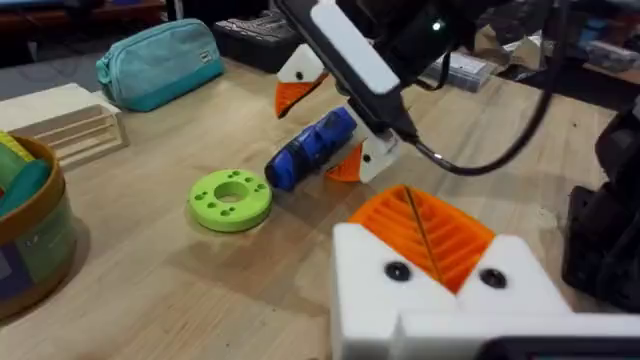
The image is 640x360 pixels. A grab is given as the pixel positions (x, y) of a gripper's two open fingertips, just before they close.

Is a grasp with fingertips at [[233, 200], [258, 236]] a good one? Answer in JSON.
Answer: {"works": true}

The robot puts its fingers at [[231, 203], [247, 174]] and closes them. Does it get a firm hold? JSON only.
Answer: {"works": true}

